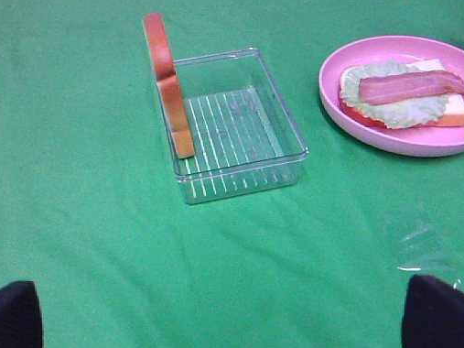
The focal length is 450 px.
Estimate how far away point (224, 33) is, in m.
0.672
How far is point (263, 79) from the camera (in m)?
0.547
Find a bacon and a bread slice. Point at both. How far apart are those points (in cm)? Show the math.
Bacon: pixel (379, 91), depth ≈ 51.6 cm
Bread slice: pixel (458, 114), depth ≈ 49.9 cm
Difference across the image ≈ 8.5 cm
Depth difference = 51.6 - 49.9 = 1.7 cm
Straight-line distance = √(difference across the image² + depth difference²) = √(8.5² + 1.7²) = 8.7 cm
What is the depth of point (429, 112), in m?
0.495
